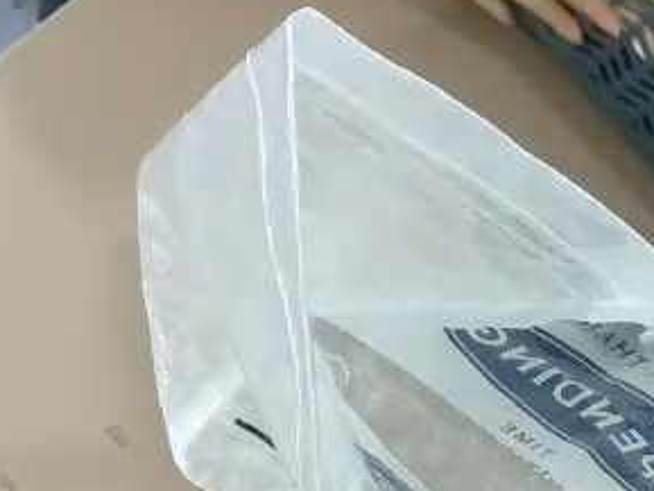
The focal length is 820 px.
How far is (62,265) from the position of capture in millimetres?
384

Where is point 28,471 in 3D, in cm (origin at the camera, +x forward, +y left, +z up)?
(36.3, 14.3, -10.4)

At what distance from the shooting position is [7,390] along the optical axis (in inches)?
14.55

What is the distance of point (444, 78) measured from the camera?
42.3cm

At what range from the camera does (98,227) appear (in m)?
0.39

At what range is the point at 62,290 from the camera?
382 mm

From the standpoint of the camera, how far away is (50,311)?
37.9 centimetres

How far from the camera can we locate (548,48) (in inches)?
16.76

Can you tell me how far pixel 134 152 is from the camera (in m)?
0.40

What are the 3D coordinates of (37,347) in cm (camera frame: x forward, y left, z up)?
(37.5, 13.9, -4.6)

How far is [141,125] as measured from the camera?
1.317ft
